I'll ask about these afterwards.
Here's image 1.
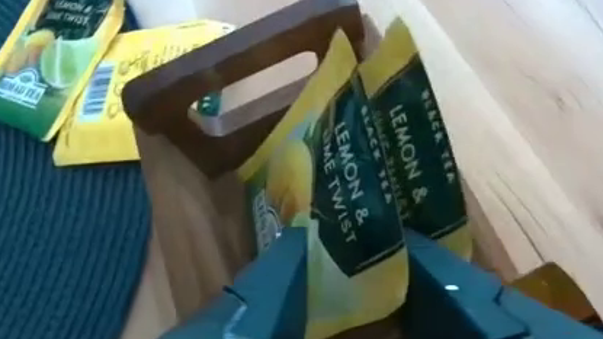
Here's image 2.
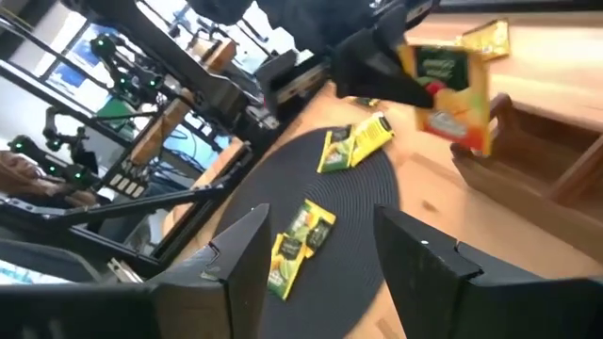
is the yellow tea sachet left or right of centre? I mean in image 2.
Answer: right
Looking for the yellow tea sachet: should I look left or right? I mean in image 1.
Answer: left
